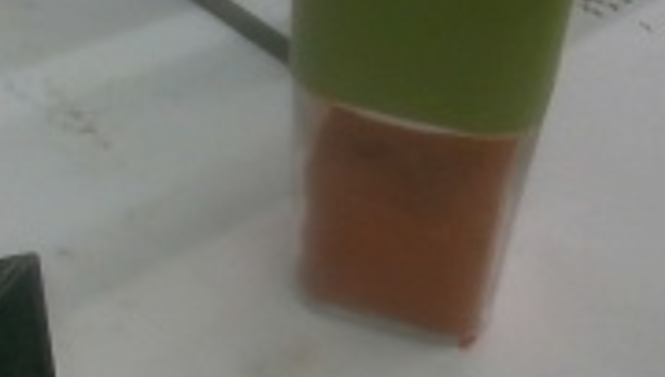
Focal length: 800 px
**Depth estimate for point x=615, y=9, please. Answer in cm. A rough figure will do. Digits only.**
38

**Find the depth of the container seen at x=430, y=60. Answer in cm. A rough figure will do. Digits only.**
17

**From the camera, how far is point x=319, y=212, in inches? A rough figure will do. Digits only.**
8

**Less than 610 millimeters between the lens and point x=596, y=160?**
Yes

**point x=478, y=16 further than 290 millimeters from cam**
No

